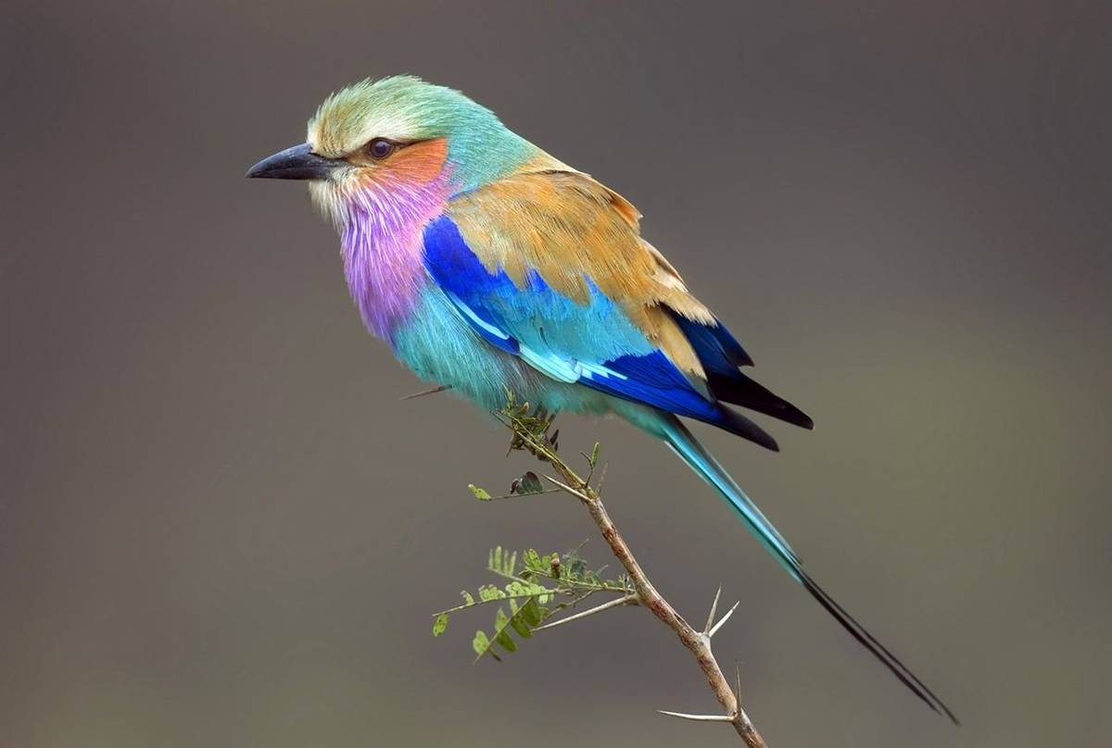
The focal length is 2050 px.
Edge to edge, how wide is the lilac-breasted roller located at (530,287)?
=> A grasp on the lilac-breasted roller located at (530,287) requires a jaw opening of about 9.9 centimeters.
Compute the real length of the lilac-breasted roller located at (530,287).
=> Based on the photo, the length of the lilac-breasted roller located at (530,287) is estimated at 34.5 centimeters.
